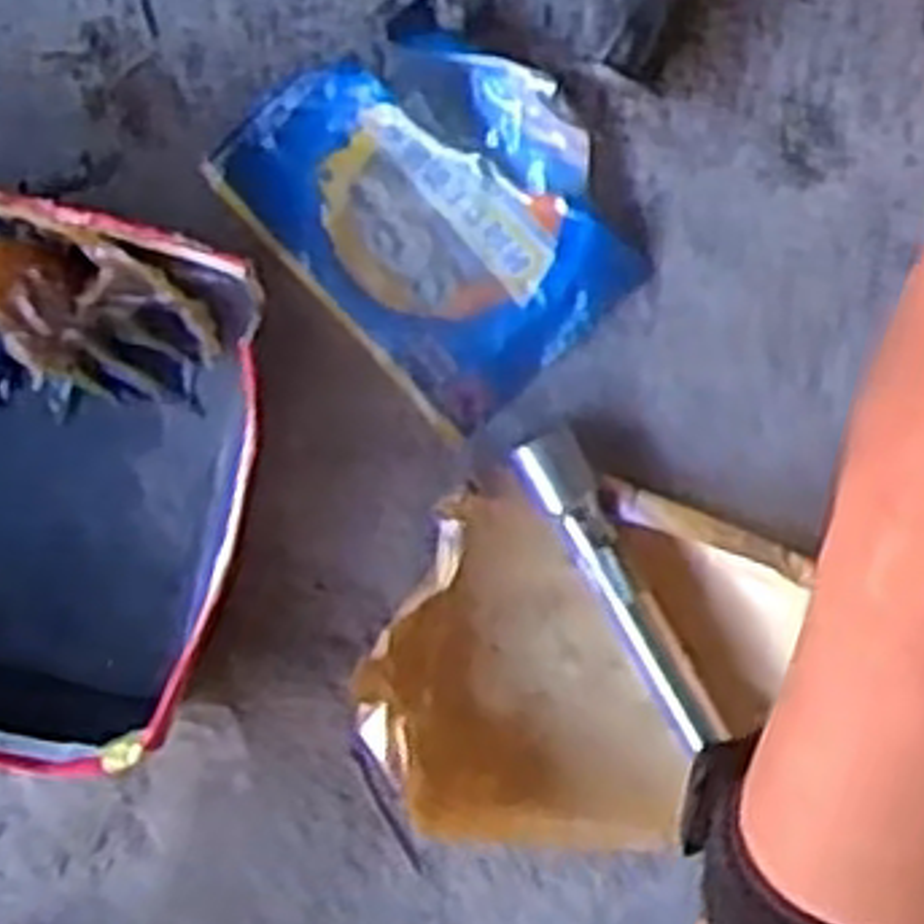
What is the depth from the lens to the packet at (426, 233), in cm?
50.6
